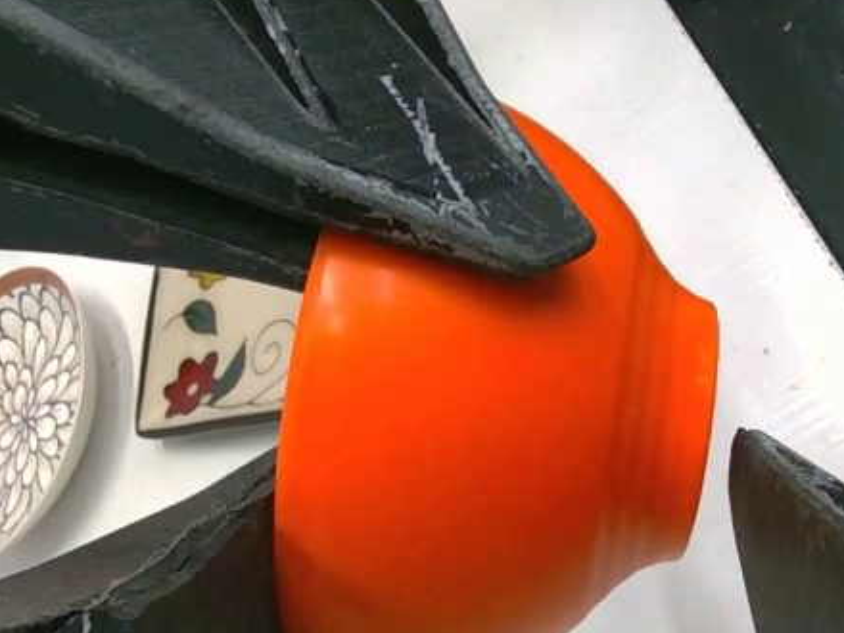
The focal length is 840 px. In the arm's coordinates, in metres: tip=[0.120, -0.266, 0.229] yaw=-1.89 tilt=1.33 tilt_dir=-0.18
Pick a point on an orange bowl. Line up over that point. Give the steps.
Orange bowl: pixel (501, 403)
Going straight down, the gripper lands at: (537, 458)
Gap right in the image ~ 0.016 m (measured in the arm's xy plane; from this camera angle, the point appears left of the landing spot)
Gap up in the image ~ -0.004 m
Image right, in the arm's axes = (cos(yaw), sin(yaw)) = (cos(-1.89), sin(-1.89)) = (-0.314, -0.949)
Image up, in the arm's axes = (-sin(yaw), cos(yaw)) = (0.949, -0.314)
Move = gap right * image right + gap up * image up = 0.016 * (-0.314, -0.949) + (-0.004) * (0.949, -0.314) = (-0.009, -0.014) m
New position = tip + move = (0.120, -0.266) + (-0.009, -0.014) = (0.111, -0.280) m
Length of the move = sqrt((-0.009)**2 + (-0.014)**2) = 0.017 m
Lined up before moving (within 0.02 m)? 0.017 < 0.02, so yes
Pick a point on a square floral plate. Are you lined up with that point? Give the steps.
Square floral plate: pixel (219, 332)
Going straight down, the gripper lands at: (537, 458)
Gap right in the image ~ -0.312 m
Gap up in the image ~ 0.162 m
Image right, in the arm's axes = (cos(yaw), sin(yaw)) = (cos(-1.89), sin(-1.89)) = (-0.314, -0.949)
Image up, in the arm's axes = (-sin(yaw), cos(yaw)) = (0.949, -0.314)
Move = gap right * image right + gap up * image up = -0.312 * (-0.314, -0.949) + 0.162 * (0.949, -0.314) = (0.252, 0.245) m
New position = tip + move = (0.120, -0.266) + (0.252, 0.245) = (0.372, -0.021) m
Length of the move = sqrt(0.252**2 + 0.245**2) = 0.351 m
Lined up (within 0.02 m)? 0.351 >= 0.02, so no
